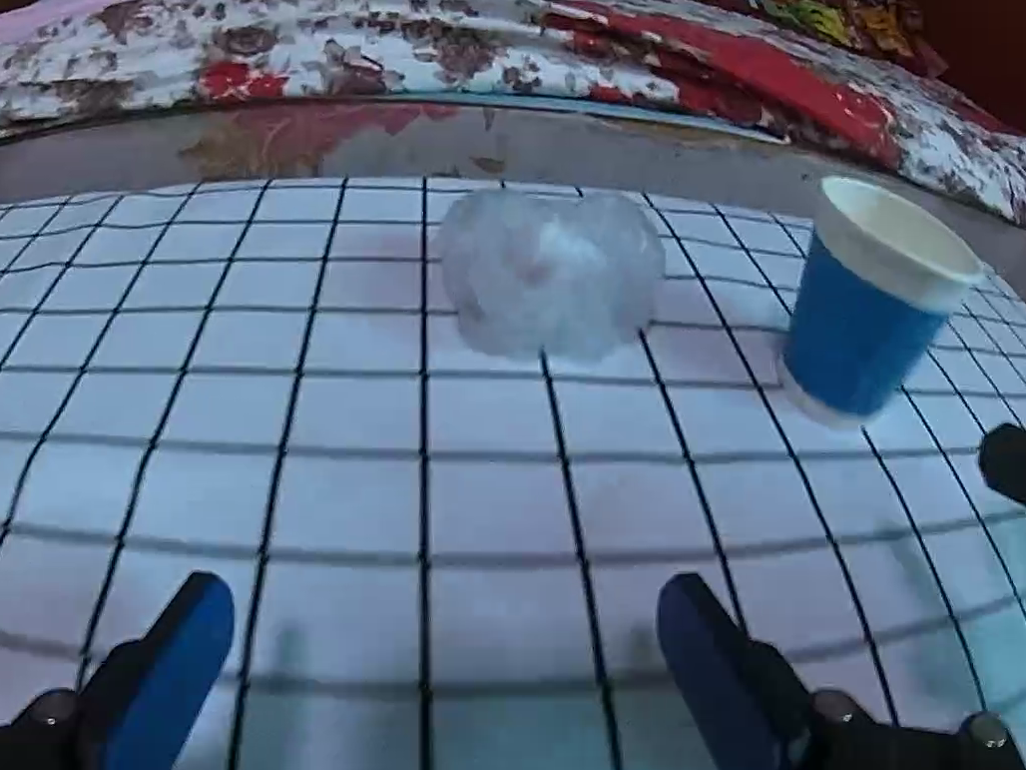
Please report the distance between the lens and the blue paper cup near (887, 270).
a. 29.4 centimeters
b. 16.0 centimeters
b
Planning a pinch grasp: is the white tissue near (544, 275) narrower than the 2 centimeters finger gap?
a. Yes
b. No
b
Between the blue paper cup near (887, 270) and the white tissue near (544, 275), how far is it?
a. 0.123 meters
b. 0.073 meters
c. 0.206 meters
a
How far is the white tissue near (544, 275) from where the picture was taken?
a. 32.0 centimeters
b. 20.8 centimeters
b
